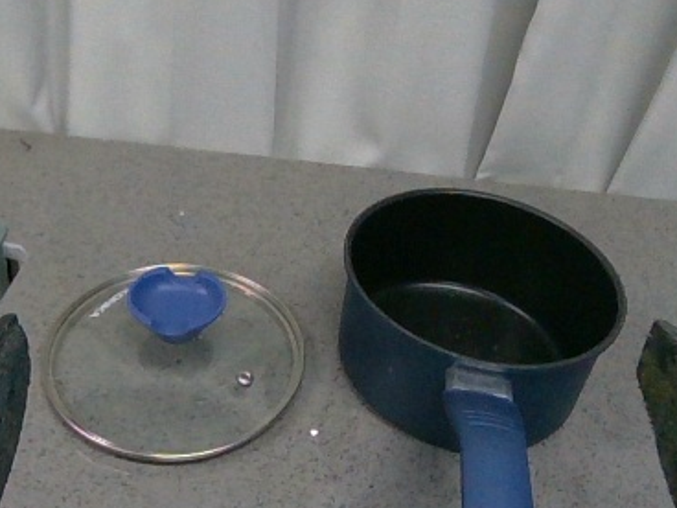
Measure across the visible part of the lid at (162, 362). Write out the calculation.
Real size ~ 16.8 cm
Edge pixels: (46, 362), (302, 362)
Apparent size = 302 - 46 = 256 px
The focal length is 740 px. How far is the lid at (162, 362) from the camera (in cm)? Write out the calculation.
Distance from the camera = focal length * real size / apparent size = 740 * 16.8 / 256 = 48.6 cm
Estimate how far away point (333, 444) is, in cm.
43.9
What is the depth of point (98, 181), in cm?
67.1
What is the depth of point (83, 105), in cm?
72.2
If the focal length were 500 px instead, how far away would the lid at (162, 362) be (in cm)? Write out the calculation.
Distance from the camera = focal length * real size / apparent size = 500 * 16.8 / 256 = 32.8 cm
